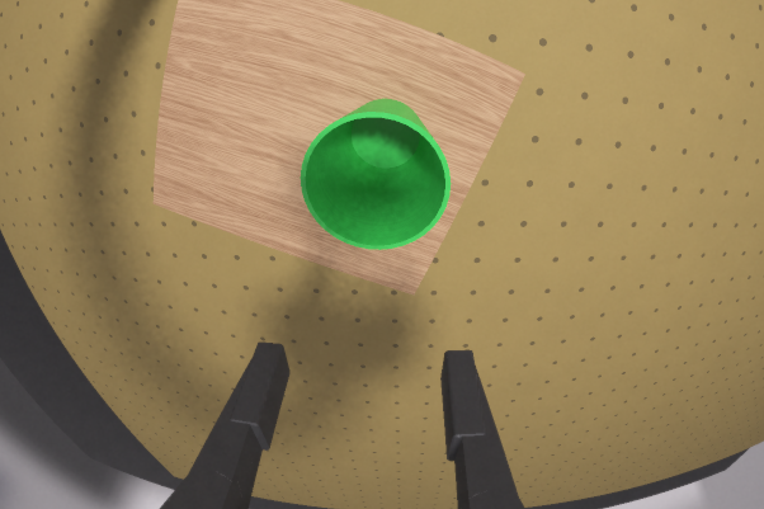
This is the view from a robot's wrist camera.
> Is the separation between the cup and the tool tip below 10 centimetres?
No.
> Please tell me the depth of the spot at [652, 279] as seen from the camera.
The spot at [652, 279] sits about 36.2 centimetres away.
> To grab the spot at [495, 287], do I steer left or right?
Right!
